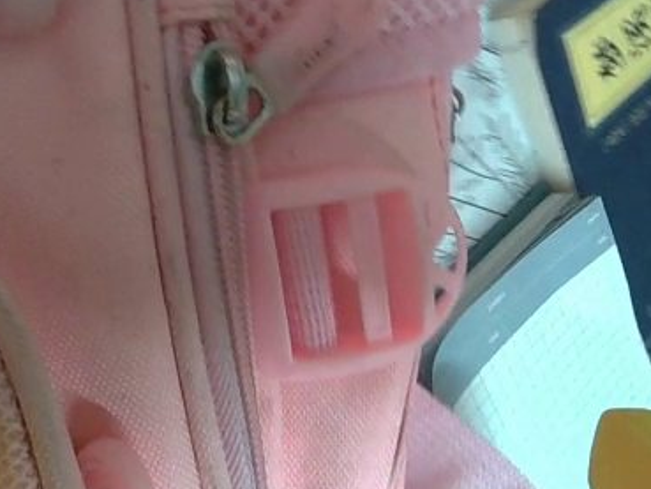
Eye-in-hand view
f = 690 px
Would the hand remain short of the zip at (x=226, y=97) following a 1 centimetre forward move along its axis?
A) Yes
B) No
A)
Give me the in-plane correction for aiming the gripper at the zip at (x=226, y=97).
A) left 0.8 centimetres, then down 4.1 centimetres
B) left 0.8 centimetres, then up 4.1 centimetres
B)
